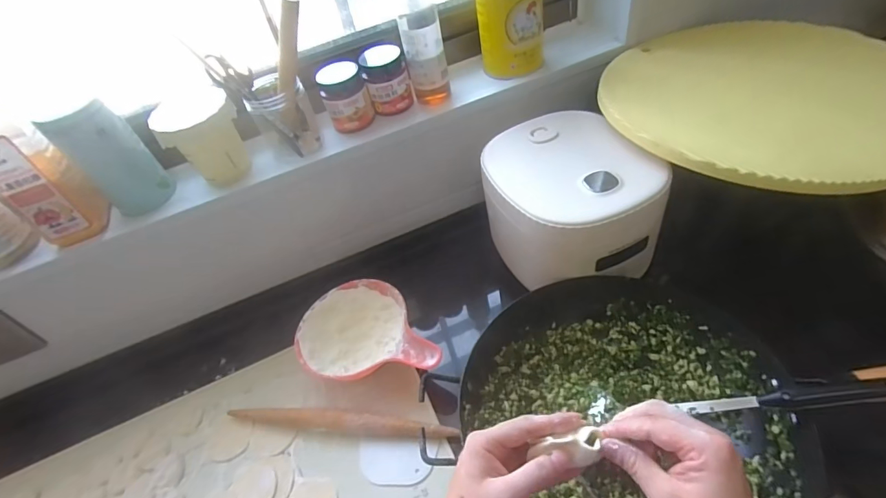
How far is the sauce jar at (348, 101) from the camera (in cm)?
69.0
